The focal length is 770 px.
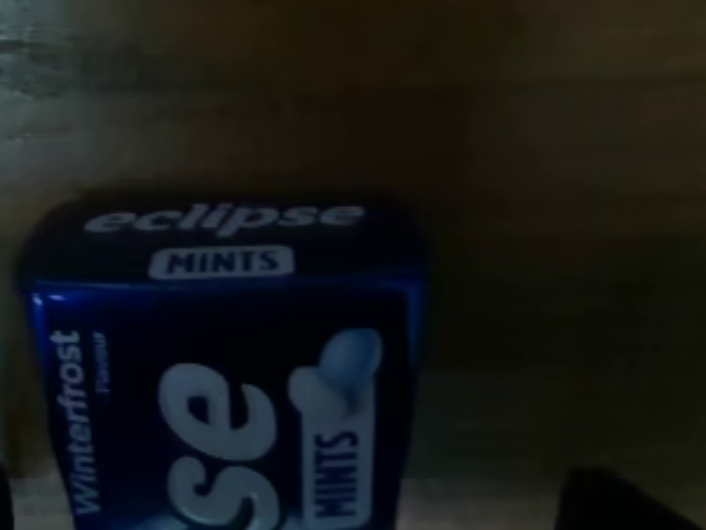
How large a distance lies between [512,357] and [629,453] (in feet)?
0.08

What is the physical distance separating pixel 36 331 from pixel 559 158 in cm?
6.1

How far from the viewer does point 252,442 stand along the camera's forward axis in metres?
0.07

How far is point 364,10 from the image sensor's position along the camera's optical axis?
0.08 meters

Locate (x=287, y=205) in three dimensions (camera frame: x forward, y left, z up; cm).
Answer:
(8.8, 0.8, 0.7)

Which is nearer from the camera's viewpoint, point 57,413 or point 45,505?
point 57,413

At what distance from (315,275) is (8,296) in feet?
0.15

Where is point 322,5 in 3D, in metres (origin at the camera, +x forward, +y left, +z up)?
(0.081, 0.003, 0.028)

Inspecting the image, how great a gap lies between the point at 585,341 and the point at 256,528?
0.05 meters

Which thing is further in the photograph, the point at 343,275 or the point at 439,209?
the point at 439,209

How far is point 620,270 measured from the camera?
98 mm

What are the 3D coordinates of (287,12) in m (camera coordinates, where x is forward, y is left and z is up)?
(0.081, 0.007, 0.027)

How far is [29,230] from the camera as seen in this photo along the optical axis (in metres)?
0.09

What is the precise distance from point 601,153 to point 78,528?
0.07 metres

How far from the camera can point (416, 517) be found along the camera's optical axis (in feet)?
0.37

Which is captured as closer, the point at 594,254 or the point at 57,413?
the point at 57,413

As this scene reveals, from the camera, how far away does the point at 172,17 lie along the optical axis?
0.263 ft

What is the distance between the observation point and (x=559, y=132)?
9.0 cm

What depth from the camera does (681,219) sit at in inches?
3.79

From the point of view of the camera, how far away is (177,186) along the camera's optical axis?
88 millimetres

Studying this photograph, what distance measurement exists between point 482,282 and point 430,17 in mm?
33
